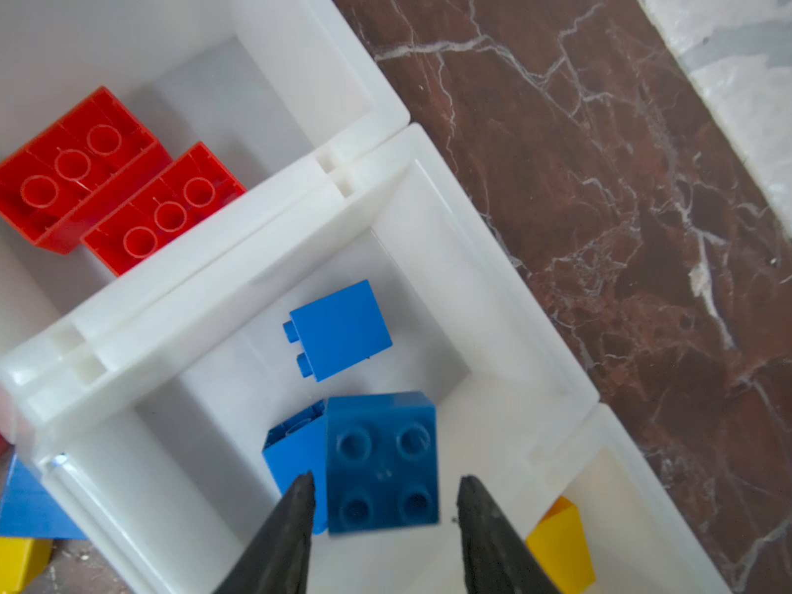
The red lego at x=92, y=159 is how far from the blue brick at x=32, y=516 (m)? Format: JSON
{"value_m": 0.143}
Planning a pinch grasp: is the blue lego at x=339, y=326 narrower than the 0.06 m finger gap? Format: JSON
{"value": true}
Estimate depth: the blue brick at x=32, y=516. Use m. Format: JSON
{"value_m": 0.137}
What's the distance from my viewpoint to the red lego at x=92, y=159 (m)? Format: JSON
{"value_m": 0.147}
